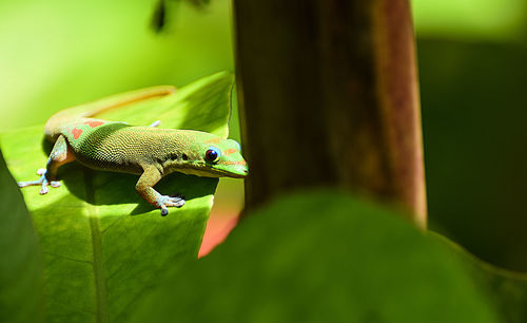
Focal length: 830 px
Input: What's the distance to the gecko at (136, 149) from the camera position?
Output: Around 215 mm.
